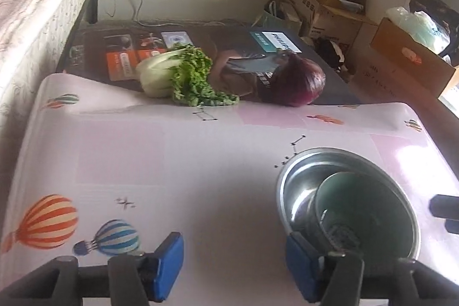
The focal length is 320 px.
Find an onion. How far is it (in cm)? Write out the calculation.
Location: (297, 80)
Opposite edges: (274, 72), (319, 95)
Size in pixels = √((319 − 274)² + (95 − 72)²) = 51 px
True size ≈ 8.7 cm
Distance from the camera = focal length × true size / size in pixels = 320 × 8.7 / 51 = 54.6 cm
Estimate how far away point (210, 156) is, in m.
0.378
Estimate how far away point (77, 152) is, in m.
0.344
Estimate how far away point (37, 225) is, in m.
0.272
